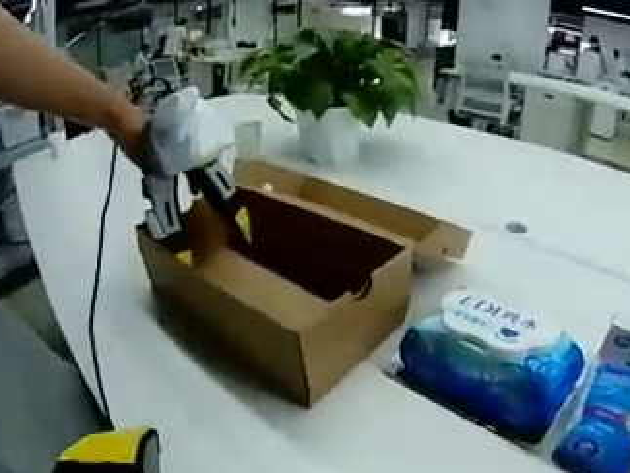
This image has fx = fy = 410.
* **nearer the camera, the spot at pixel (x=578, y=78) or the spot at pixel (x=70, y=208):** The spot at pixel (x=70, y=208).
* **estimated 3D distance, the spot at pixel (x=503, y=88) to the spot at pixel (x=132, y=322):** 3384mm.
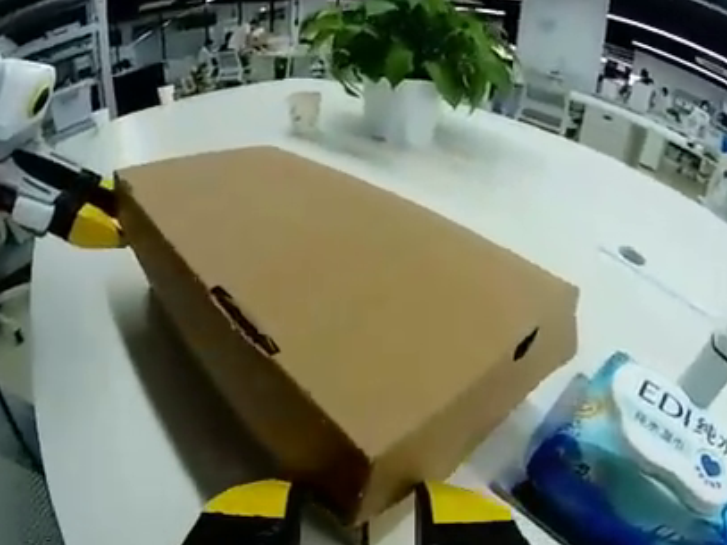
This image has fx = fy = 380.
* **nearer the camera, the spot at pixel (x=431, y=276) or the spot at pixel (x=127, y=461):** The spot at pixel (x=431, y=276).
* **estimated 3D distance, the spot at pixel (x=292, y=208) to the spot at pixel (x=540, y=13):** 5747mm.
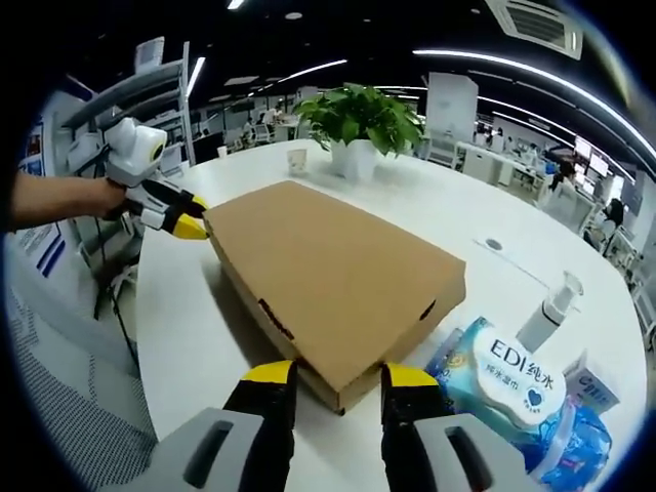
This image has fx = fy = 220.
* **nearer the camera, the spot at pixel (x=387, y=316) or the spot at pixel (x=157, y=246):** The spot at pixel (x=387, y=316).
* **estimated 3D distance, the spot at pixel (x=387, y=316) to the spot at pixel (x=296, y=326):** 54mm.
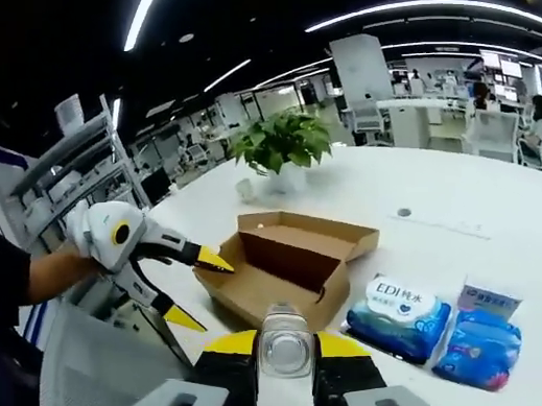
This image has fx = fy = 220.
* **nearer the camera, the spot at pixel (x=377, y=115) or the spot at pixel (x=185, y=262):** The spot at pixel (x=185, y=262).
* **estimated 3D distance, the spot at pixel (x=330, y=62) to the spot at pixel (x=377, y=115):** 3127mm.
